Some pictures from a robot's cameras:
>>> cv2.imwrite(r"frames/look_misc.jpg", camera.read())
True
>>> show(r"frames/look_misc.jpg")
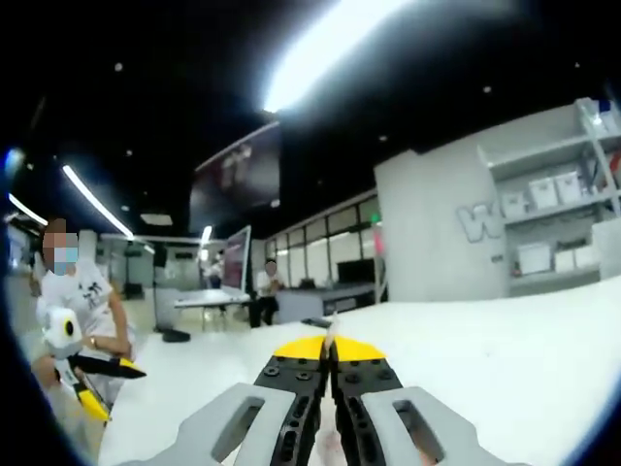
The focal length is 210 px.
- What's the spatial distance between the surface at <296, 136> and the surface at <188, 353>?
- 9.0 ft
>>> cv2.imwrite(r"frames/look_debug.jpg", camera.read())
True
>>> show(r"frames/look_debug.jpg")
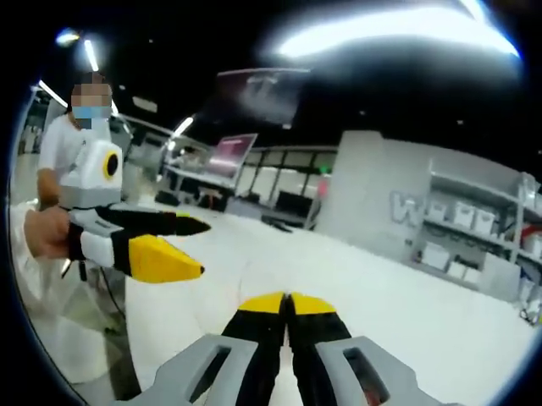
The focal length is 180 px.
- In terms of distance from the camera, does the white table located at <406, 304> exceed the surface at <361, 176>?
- no
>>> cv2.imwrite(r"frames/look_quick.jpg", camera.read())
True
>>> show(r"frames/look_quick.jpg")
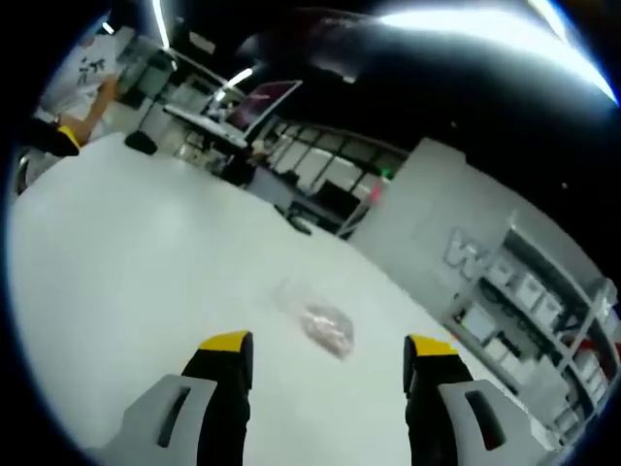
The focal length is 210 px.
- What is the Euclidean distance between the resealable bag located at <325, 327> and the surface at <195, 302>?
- 0.5 ft
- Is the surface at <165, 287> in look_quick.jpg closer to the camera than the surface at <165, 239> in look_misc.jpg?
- yes
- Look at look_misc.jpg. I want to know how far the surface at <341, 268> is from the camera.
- 11.2 ft
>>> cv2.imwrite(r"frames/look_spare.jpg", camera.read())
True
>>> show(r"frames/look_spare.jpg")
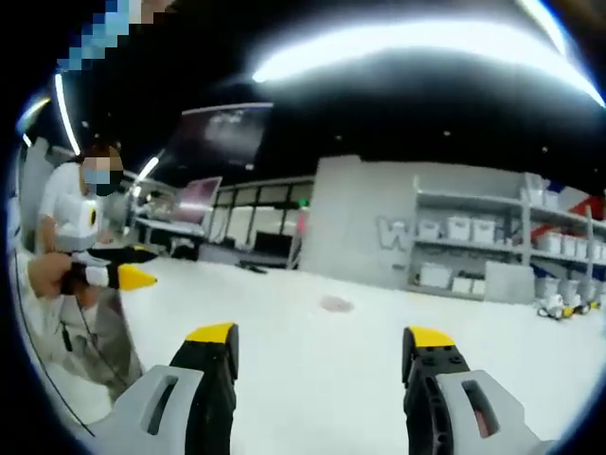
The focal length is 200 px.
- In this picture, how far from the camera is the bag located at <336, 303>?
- 1.7 ft
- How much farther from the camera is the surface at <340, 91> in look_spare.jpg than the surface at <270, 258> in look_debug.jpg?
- 5.3 ft
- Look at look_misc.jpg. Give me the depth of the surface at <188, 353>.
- 1.3 ft
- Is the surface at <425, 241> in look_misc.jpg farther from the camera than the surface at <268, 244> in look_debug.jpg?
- yes
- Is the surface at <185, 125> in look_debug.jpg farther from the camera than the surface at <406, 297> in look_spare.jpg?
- yes
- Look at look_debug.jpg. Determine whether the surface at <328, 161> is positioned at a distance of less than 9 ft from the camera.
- no
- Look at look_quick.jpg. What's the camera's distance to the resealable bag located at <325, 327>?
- 0.8 ft
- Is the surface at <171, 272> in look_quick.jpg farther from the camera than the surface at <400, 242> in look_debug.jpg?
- no
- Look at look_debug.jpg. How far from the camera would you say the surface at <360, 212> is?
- 9.1 ft
